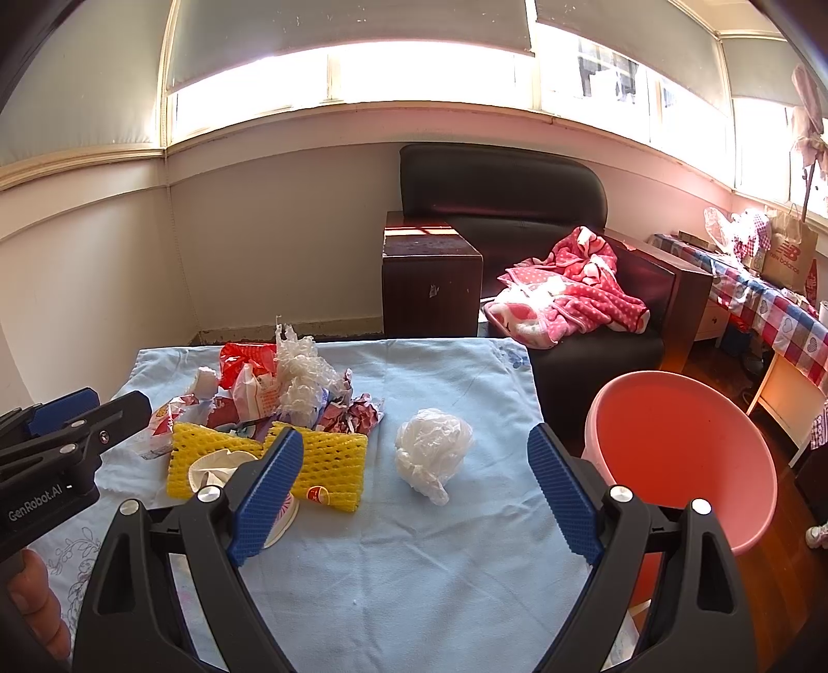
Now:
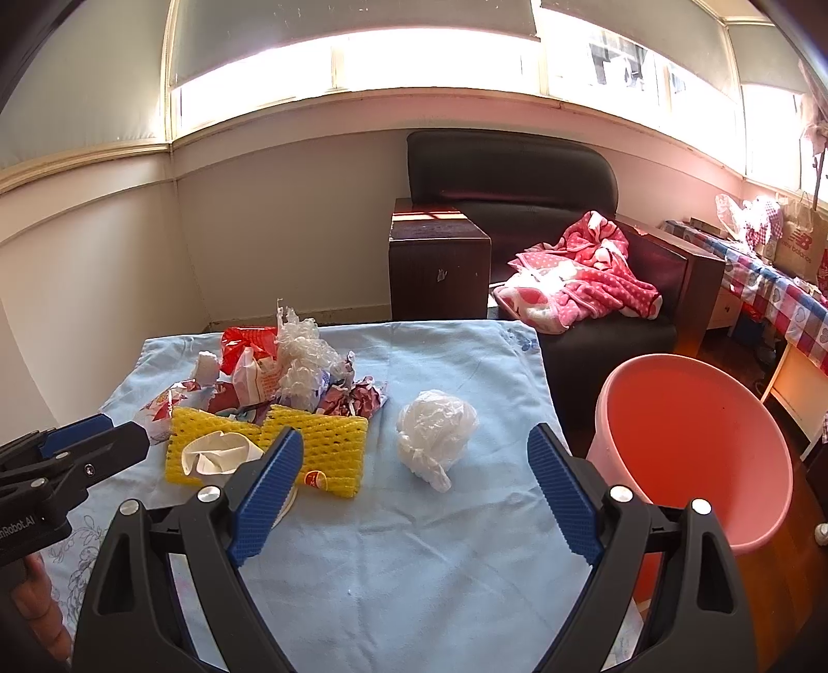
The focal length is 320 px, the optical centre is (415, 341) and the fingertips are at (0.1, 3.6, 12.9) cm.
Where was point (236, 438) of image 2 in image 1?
[242, 456]
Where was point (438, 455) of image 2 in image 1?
[436, 471]
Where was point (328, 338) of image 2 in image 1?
[325, 355]
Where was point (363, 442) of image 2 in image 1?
[363, 458]
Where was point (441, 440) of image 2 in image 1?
[439, 457]
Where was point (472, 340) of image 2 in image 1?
[465, 357]
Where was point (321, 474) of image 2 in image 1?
[323, 490]
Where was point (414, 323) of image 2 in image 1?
[409, 340]
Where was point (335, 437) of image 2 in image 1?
[336, 454]
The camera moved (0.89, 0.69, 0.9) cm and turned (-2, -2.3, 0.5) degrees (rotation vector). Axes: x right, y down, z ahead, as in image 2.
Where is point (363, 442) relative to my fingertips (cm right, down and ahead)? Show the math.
Same point in image 1: (363, 458)
Lens distortion: small
Corrected for the turn = (363, 458) rotated by (2, 2.3, -0.5) degrees = (378, 445)
Parallax in x = 378 - 363 = 15 px
Pixels from centre = 378 - 415 = -37 px
Depth = (focal length * move right - pixels from centre * move ahead) / parallax = (320 * 0.89 - (-37) * 0.9) / 15 = (284.8 - (-33.3)) / 15 = 318.1 / 15 = 21.2 cm
Right of the camera ~ -3.6 cm
Down from the camera ~ 7.1 cm
From the fingertips = (right, down, depth) - fingertips = (-3.6, 7.1, 21.2) - (0.1, 3.6, 12.9) = (-3.7, 3.5, 8.3) cm
Between the fingers? no
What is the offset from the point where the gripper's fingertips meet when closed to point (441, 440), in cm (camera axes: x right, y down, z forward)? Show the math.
Same point in image 1: (439, 457)
Lens distortion: small
Corrected for the turn = (439, 457) rotated by (2, 2.3, -0.5) degrees = (453, 445)
Parallax in x = 453 - 441 = 12 px
Pixels from centre = 453 - 415 = 38 px
Depth = (focal length * move right - pixels from centre * move ahead) / parallax = (320 * 0.89 - 38 * 0.9) / 12 = (284.8 - 34.2) / 12 = 250.6 / 12 = 20.9 cm
Right of the camera ~ 1.7 cm
Down from the camera ~ 6.8 cm
From the fingertips = (right, down, depth) - fingertips = (1.7, 6.8, 20.9) - (0.1, 3.6, 12.9) = (1.6, 3.2, 8.0) cm
Between the fingers? no
